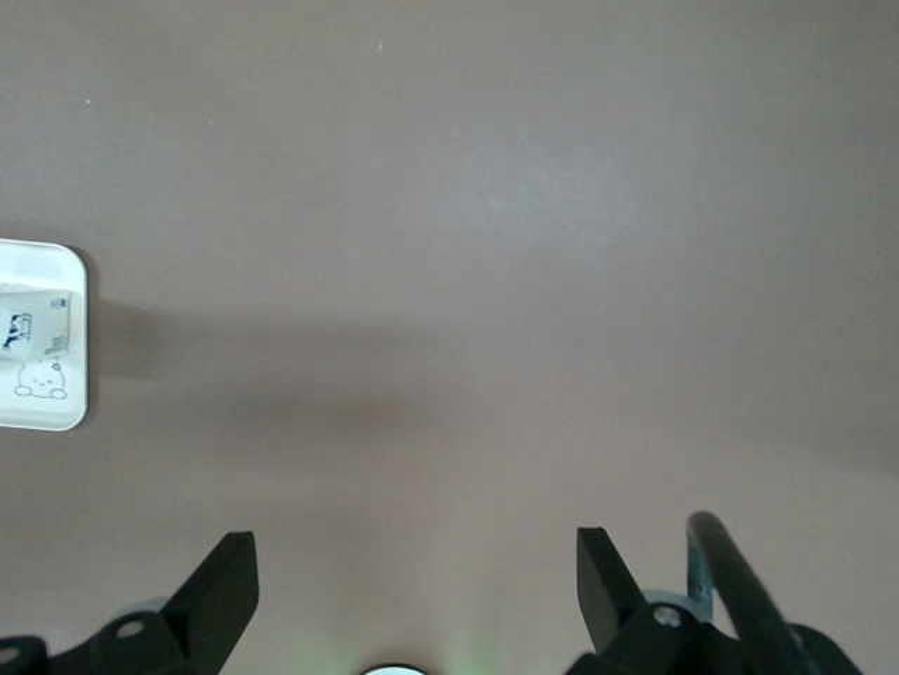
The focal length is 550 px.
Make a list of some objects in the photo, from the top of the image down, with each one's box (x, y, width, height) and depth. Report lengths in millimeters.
- white plastic tray: [0, 239, 88, 193]; 618 mm
- small white packet: [0, 284, 70, 79]; 577 mm

